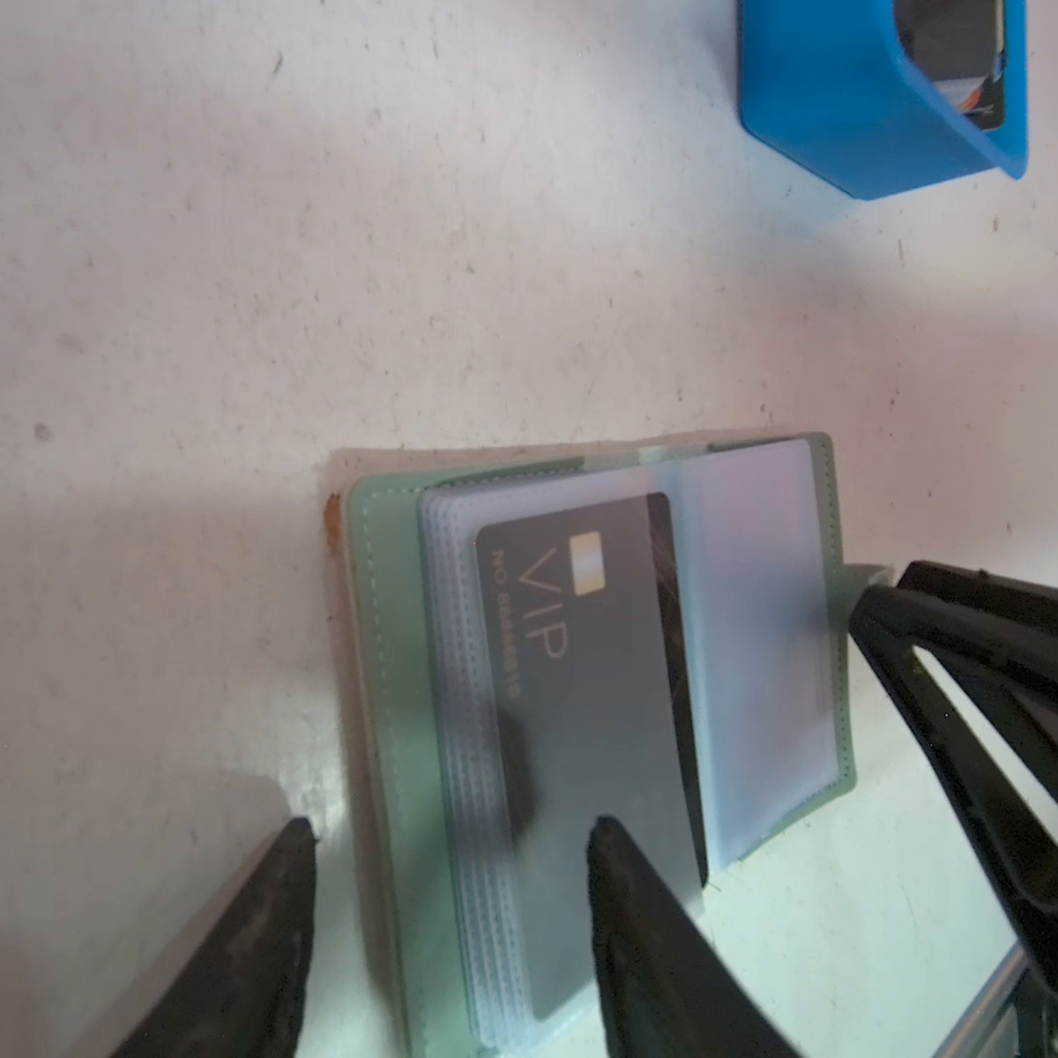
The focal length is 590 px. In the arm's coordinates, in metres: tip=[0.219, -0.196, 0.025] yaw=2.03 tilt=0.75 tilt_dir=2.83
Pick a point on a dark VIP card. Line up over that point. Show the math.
Dark VIP card: at (592, 659)
Spot straight below the gripper: (417, 839)
Error right in the image ≈ 0.036 m
Error up in the image ≈ 0.026 m
Image right, in the arm's axes = (cos(yaw), sin(yaw)) = (cos(2.03), sin(2.03)) = (-0.443, 0.896)
Image up, in the arm's axes = (-sin(yaw), cos(yaw)) = (-0.896, -0.443)
Move = error right × image right + error up × image up = 0.036 × (-0.443, 0.896) + 0.026 × (-0.896, -0.443) = (-0.039, 0.021) m
Target = tip + move = (0.219, -0.196) + (-0.039, 0.021) = (0.180, -0.175) m
Distance to move = √((-0.039)² + 0.021²) = 0.044 m
Lined up already (within 0.02 m)? 0.044 ≥ 0.02, so no
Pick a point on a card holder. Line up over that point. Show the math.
Card holder: at (380, 686)
Spot straight below the gripper: (417, 839)
Error right in the image ≈ -0.006 m
Error up in the image ≈ 0.024 m
Image right, in the arm's axes = (cos(yaw), sin(yaw)) = (cos(2.03), sin(2.03)) = (-0.443, 0.896)
Image up, in the arm's axes = (-sin(yaw), cos(yaw)) = (-0.896, -0.443)
Move = error right × image right + error up × image up = -0.006 × (-0.443, 0.896) + 0.024 × (-0.896, -0.443) = (-0.019, -0.016) m
Target = tip + move = (0.219, -0.196) + (-0.019, -0.016) = (0.200, -0.212) m
Distance to move = √((-0.019)² + (-0.016)²) = 0.025 m
Lined up already (within 0.02 m)? 0.025 ≥ 0.02, so no
